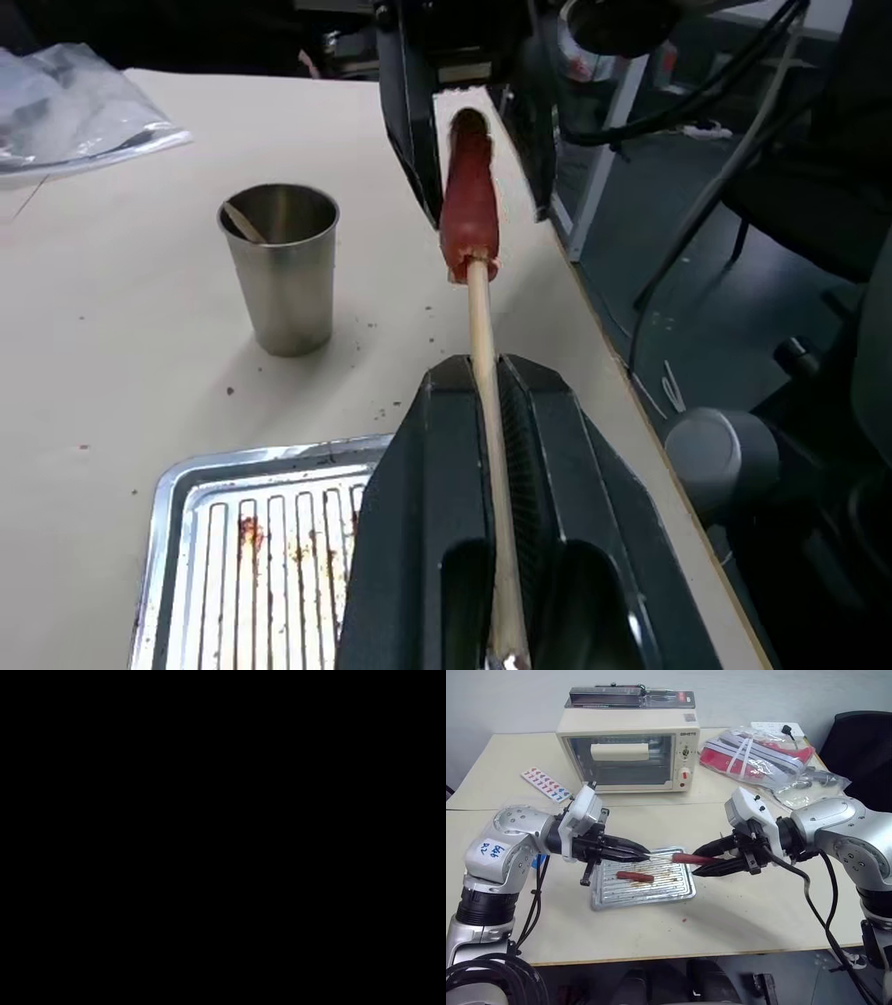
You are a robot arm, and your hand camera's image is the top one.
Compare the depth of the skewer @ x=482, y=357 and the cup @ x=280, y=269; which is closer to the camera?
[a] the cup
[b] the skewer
b

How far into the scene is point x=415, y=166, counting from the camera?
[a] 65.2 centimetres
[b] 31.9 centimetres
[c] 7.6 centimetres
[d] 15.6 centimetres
d

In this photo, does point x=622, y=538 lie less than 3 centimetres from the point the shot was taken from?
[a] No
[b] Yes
a

